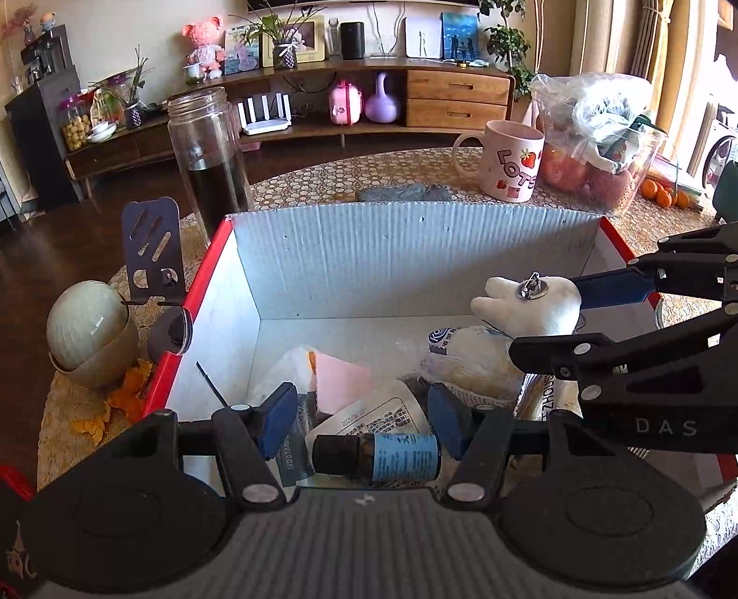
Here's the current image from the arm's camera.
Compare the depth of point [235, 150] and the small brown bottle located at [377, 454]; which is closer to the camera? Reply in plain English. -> I'd say the small brown bottle located at [377, 454].
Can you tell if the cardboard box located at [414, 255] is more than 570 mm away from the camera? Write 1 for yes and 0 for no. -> 0
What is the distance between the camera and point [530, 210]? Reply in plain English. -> It's 216 mm away.
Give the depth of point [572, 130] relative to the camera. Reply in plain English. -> Estimated at 368 mm.
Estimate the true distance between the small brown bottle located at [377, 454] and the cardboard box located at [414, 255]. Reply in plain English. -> It comes to 152 mm.
